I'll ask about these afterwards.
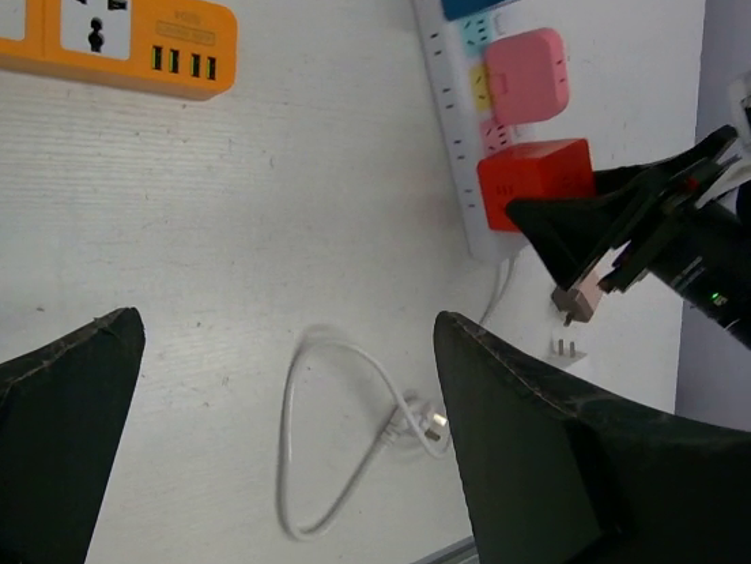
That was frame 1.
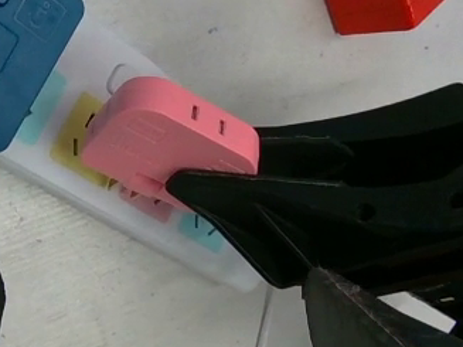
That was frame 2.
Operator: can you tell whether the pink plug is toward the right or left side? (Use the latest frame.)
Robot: Left
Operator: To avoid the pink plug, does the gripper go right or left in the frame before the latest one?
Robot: Left
